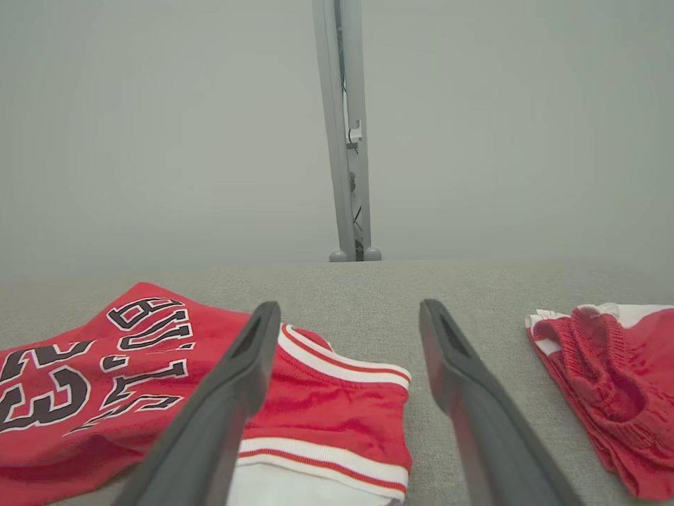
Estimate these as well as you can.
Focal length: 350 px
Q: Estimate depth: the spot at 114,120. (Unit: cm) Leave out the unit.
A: 68.2
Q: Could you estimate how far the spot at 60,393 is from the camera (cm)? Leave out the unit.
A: 23.4
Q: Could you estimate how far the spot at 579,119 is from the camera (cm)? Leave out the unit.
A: 61.3
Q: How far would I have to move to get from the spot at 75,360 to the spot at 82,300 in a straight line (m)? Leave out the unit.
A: 0.240
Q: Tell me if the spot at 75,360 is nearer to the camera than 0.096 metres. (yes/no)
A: no
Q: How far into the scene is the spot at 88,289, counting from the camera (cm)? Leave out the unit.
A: 46.2
